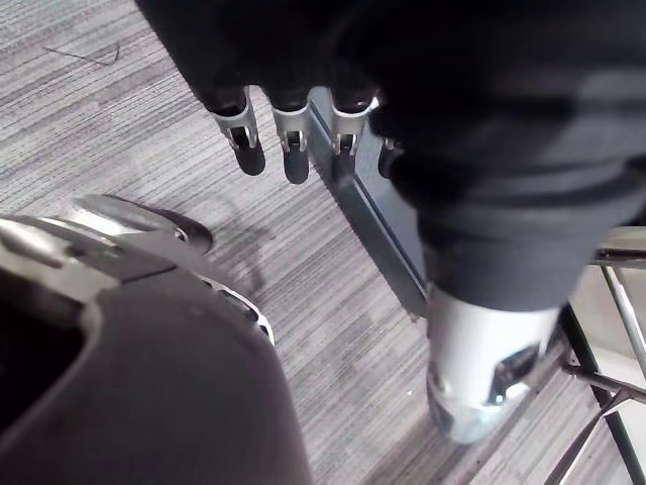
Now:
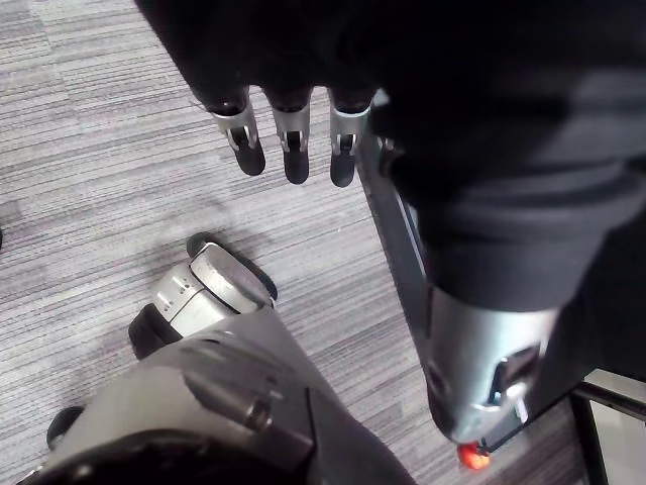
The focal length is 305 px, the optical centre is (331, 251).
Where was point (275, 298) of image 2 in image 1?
[210, 242]
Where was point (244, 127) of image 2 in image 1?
on the gripper
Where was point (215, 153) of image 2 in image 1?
[91, 99]
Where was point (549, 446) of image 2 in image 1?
hidden
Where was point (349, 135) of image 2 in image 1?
on the gripper
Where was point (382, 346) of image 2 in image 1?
[337, 263]
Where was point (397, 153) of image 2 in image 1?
on the gripper
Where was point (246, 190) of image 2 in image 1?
[141, 134]
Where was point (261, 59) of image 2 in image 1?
on the gripper
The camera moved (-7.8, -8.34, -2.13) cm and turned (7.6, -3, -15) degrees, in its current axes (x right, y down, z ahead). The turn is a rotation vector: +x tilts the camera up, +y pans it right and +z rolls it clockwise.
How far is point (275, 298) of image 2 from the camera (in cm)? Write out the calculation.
Match in image 1: (210, 242)
Lens distortion: small
Without the rotation = (210, 242) rotated by (-7.6, 3, 15) degrees = (229, 253)
Parallax in x = 229 - 275 = -46 px
Pixels from centre = 229 - 331 = -102 px
Depth = (focal length × move right - pixels from centre × move ahead) / parallax = (305 × (-7.8) - (-102) × (-2.13)) / (-46) = (-2379 - 217.26) / (-46) = -2596.26 / (-46) = 56.4 cm
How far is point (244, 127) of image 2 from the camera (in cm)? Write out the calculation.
Match in image 1: it moves with the camera, so can't triangulate
Estimated depth ≈ 13.6 cm
